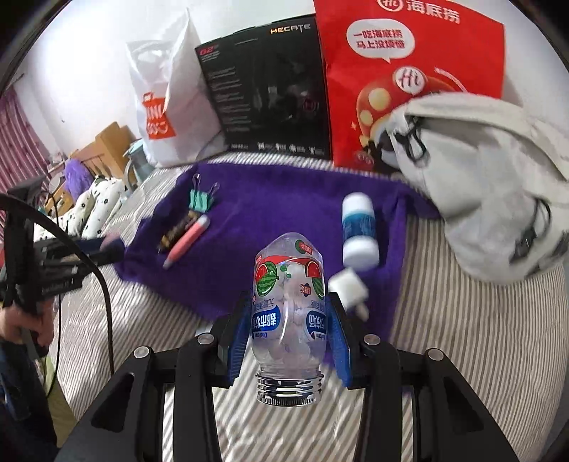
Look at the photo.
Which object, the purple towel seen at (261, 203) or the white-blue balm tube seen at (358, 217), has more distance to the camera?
Looks like the purple towel.
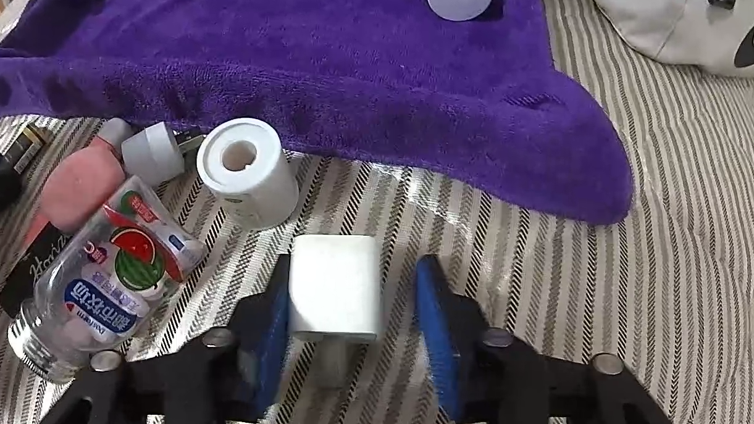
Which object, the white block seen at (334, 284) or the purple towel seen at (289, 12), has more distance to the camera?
Looks like the purple towel.
